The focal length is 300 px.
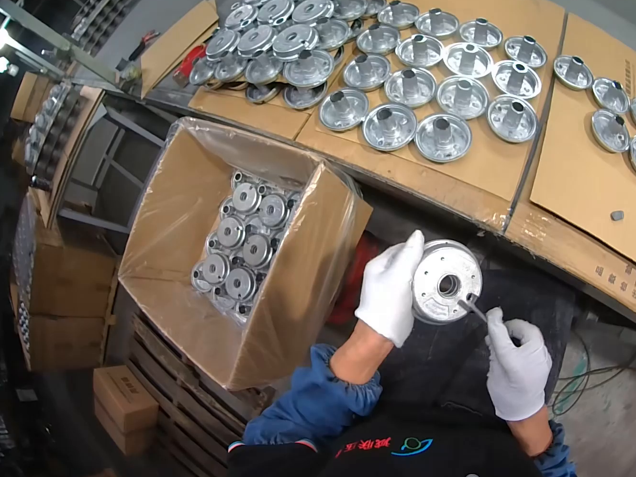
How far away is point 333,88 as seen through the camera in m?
0.535

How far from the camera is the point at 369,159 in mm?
486

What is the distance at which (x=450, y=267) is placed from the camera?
275 millimetres

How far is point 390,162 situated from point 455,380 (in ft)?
1.166

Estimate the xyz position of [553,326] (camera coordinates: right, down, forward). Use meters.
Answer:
(0.443, 0.171, 0.414)

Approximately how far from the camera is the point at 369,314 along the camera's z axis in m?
0.272

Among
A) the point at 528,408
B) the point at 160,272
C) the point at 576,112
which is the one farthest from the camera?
the point at 160,272

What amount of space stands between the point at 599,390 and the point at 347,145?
4.891 feet

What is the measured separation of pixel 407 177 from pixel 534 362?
0.339m

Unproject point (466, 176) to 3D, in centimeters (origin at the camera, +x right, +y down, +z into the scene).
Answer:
(23.4, -10.2, 42.3)

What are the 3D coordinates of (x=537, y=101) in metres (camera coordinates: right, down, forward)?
(0.395, -0.267, 0.394)

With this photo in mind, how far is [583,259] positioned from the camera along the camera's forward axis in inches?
12.81

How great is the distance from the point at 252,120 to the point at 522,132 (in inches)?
21.18

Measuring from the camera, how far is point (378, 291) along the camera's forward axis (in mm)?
274

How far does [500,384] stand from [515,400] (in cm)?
2.6

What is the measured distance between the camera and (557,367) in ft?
1.182

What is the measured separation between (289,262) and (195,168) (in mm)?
436

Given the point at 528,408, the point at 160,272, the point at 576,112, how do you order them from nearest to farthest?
the point at 528,408 < the point at 576,112 < the point at 160,272

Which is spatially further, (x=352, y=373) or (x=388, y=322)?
(x=352, y=373)

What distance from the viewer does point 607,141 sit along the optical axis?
1.057 ft

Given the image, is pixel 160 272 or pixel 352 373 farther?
pixel 160 272

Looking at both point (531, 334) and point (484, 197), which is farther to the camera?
point (484, 197)

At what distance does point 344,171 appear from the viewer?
1.747 feet
